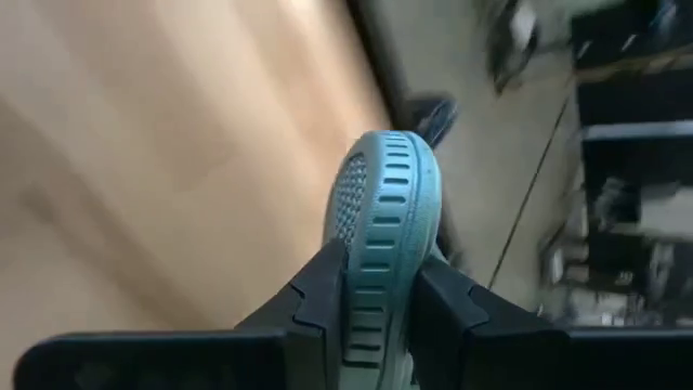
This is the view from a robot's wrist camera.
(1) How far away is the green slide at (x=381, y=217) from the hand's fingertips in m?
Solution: about 0.028 m
